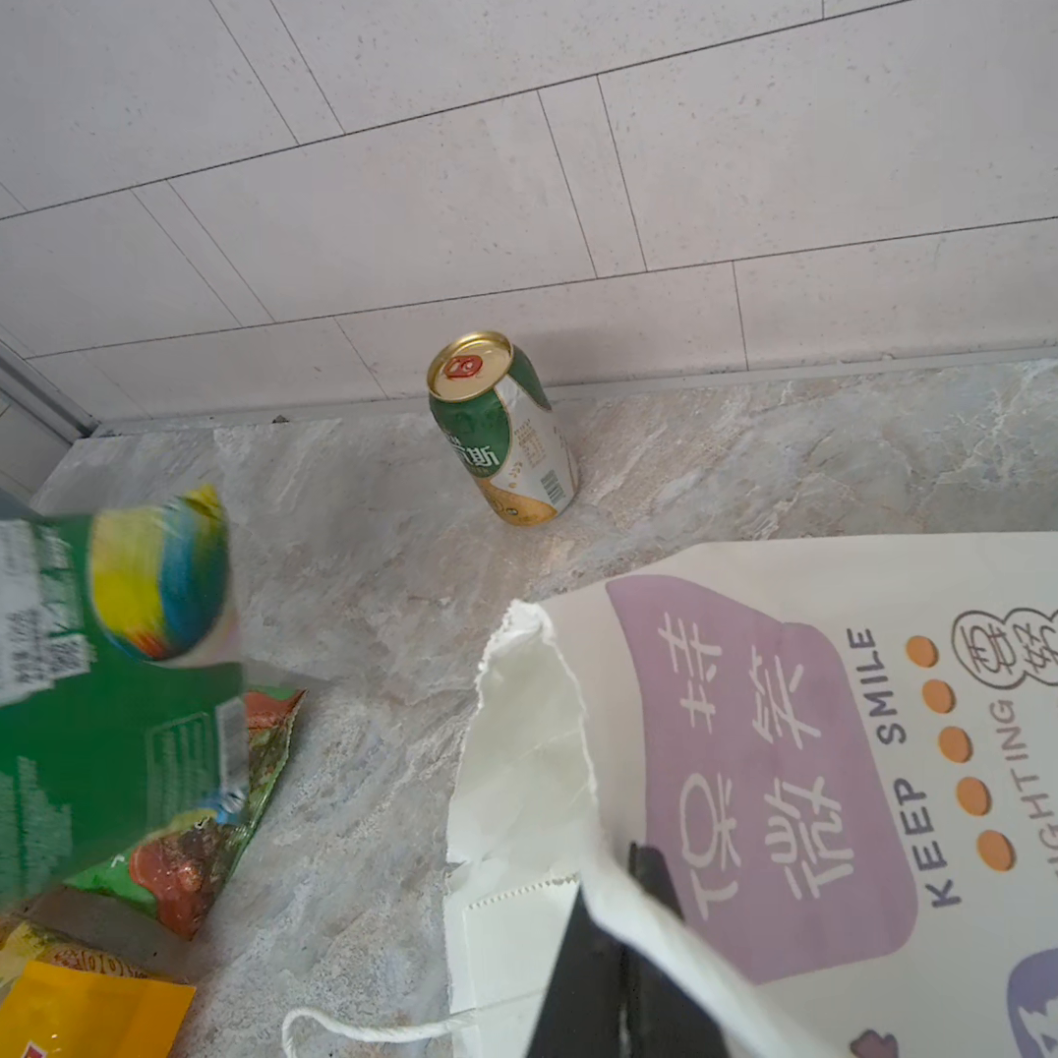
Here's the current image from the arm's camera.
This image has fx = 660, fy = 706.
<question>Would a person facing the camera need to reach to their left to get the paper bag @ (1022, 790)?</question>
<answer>yes</answer>
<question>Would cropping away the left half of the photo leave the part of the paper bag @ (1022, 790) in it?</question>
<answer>yes</answer>
